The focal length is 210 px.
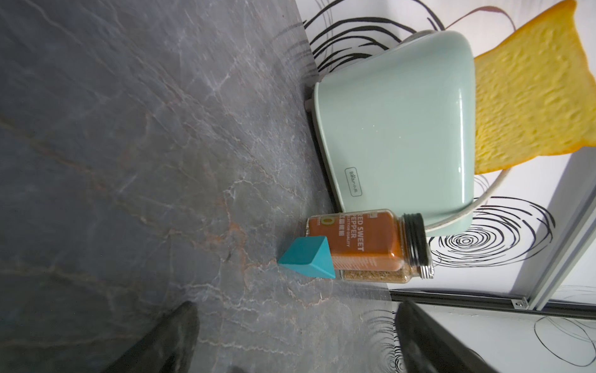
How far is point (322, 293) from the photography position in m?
0.237

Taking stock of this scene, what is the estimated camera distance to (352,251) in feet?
0.601

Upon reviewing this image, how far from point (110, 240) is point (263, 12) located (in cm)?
21.1

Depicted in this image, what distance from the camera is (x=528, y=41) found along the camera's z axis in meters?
0.175

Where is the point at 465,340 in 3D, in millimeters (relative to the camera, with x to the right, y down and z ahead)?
(561, 483, 709)

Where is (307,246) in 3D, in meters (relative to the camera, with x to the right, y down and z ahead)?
(0.008, 0.047, 0.176)

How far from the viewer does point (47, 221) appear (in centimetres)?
6.2

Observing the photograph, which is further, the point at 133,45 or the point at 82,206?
the point at 133,45

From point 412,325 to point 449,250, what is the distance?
718mm

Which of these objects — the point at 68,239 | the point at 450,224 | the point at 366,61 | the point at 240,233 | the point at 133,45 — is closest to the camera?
the point at 68,239

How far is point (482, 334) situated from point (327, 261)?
2.895 ft

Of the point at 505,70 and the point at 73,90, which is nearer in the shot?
the point at 73,90

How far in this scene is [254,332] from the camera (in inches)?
5.30

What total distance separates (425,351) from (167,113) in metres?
0.140

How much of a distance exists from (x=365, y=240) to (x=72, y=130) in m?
0.184

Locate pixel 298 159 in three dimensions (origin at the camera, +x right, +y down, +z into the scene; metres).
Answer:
(0.000, -0.027, 0.225)

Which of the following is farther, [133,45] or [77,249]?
[133,45]

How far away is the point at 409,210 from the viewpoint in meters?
0.254

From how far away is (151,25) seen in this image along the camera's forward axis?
3.94 inches

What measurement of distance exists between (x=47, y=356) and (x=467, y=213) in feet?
1.017

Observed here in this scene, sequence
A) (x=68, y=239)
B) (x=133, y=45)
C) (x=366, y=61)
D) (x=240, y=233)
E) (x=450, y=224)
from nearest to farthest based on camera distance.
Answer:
1. (x=68, y=239)
2. (x=133, y=45)
3. (x=240, y=233)
4. (x=366, y=61)
5. (x=450, y=224)

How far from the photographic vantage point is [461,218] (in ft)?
0.768

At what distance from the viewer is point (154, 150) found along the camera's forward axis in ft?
0.307
